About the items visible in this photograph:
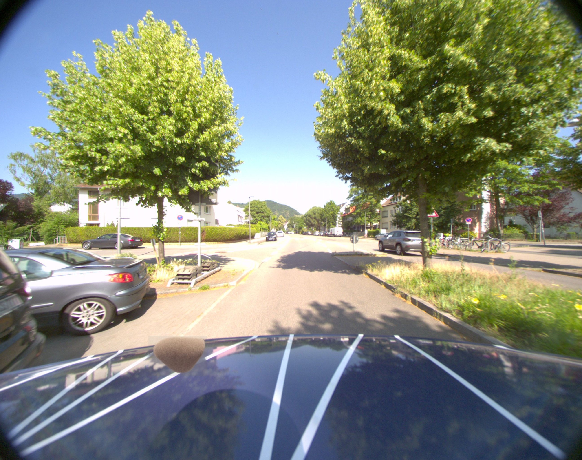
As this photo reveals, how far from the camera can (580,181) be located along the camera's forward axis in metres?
7.61

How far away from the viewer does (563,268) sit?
932 centimetres

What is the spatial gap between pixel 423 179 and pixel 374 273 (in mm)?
3302

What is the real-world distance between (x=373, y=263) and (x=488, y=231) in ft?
102

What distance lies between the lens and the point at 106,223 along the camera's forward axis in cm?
2561

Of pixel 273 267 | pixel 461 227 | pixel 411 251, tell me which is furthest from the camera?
pixel 461 227

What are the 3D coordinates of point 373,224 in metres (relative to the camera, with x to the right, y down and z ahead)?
(23.78, -2.32, 59.42)

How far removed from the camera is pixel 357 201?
47949 mm

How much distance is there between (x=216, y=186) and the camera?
6.04 meters

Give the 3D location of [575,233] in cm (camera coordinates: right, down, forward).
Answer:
(4541, 24, 3277)

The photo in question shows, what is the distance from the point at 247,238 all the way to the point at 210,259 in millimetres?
20173

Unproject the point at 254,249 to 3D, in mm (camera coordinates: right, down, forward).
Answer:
(-3241, 1497, 17473)

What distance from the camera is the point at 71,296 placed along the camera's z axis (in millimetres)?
3004

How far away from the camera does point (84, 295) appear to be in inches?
121

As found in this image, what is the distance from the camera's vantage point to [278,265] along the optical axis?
9983 mm

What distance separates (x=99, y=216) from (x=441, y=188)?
3425 cm

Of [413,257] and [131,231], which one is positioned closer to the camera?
[413,257]

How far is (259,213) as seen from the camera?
6315 cm

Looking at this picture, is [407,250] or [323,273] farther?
[407,250]

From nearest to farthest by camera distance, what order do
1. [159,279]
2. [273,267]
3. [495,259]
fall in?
[159,279], [273,267], [495,259]

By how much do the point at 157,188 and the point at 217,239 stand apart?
1677 cm

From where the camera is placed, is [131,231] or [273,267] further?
[131,231]

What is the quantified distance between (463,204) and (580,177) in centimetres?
2293
